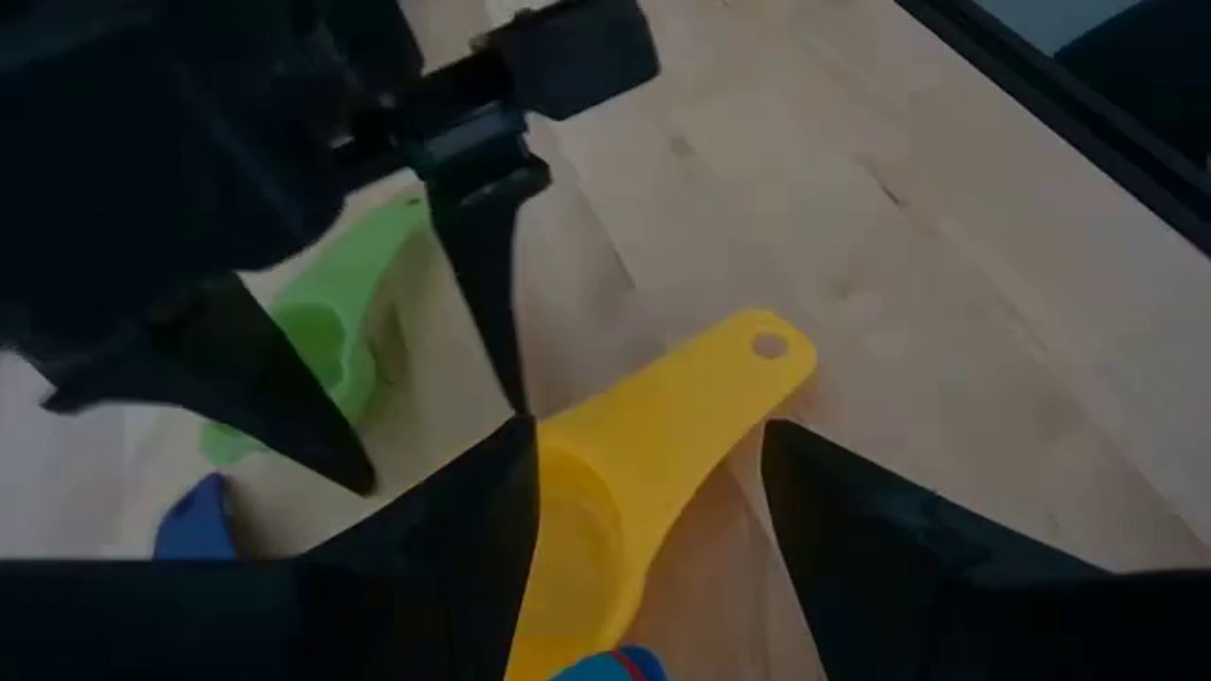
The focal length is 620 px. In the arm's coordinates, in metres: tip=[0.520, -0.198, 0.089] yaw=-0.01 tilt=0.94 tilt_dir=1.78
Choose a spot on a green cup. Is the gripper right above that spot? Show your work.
Green cup: pixel (341, 350)
Where the gripper would land: (728, 555)
Offset right in the image ~ -0.127 m
Offset up in the image ~ 0.075 m
Image right, in the arm's axes = (cos(yaw), sin(yaw)) = (cos(-0.01), sin(-0.01)) = (1.000, -0.010)
Image up, in the arm's axes = (-sin(yaw), cos(yaw)) = (0.010, 1.000)
Move = offset right * image right + offset up * image up = -0.127 * (1.000, -0.010) + 0.075 * (0.010, 1.000) = (-0.126, 0.076) m
Goal = tip + move = (0.520, -0.198) + (-0.126, 0.076) = (0.394, -0.122) m
Length of the move = sqrt((-0.126)**2 + 0.076**2) = 0.147 m
Lined up (within 0.02 m)? 0.147 >= 0.02, so no
